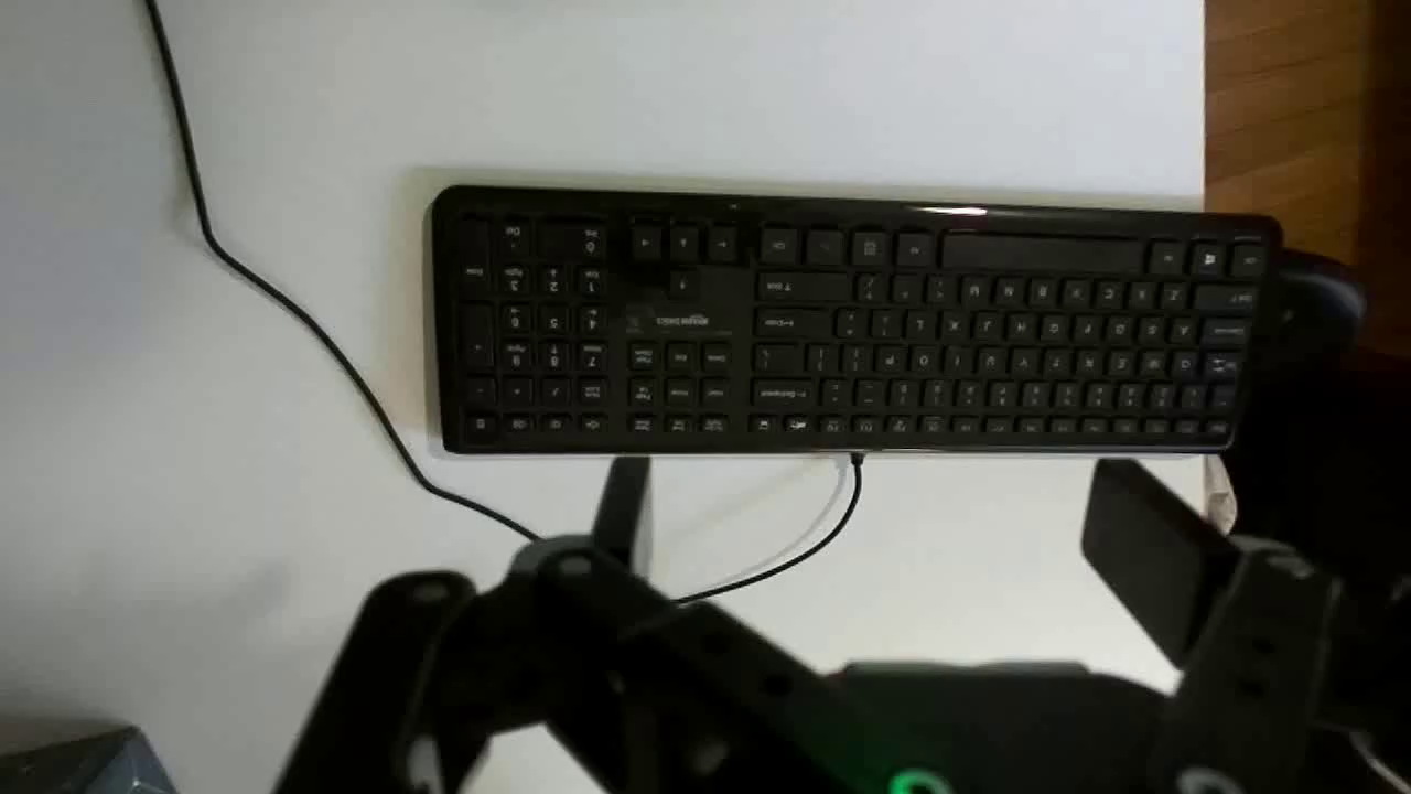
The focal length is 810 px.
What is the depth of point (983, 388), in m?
0.449
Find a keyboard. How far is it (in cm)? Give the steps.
Position in the image: (668, 321)
Edges: (435, 319), (1267, 319)
Size in the image = 1267 - 435 = 832 px
Physical size ≈ 45.5 cm
Depth = focal length * physical size / size in the image = 810 * 45.5 / 832 = 44.3 cm
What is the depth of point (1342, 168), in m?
1.350
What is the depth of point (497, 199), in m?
0.393
